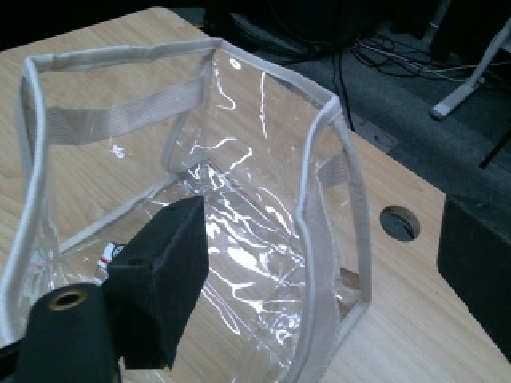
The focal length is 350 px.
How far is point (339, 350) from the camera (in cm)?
30.8
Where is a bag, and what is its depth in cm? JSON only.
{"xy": [133, 122], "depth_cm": 28.5}
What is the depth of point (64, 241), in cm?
32.3
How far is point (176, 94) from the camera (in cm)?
31.2
